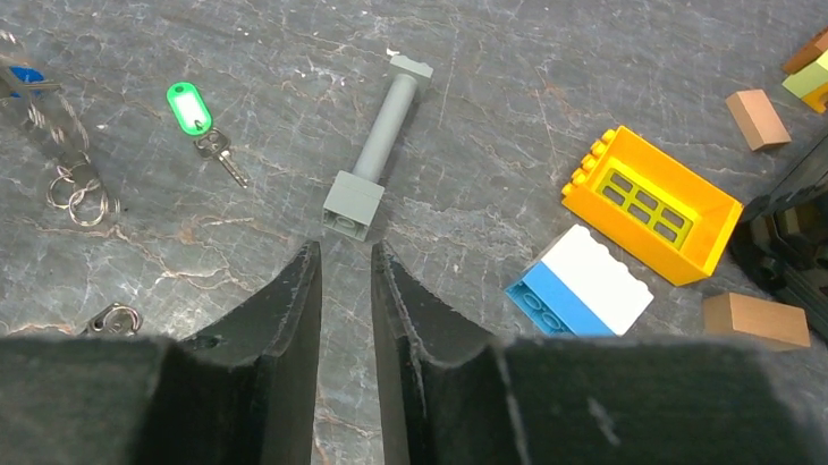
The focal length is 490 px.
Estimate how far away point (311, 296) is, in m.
0.10
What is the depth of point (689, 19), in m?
0.45
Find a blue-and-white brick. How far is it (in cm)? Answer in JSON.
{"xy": [579, 294], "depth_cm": 29.7}
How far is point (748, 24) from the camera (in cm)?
45.3
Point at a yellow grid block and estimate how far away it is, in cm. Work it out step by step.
Position in the image: (639, 197)
Endpoints: (625, 249), (681, 166)
Apparent size = sqrt((681 - 625)**2 + (249 - 166)**2) = 100 px
True size ~ 7.2 cm
Distance = focal length * true size / apparent size = 490 * 7.2 / 100 = 35.3 cm
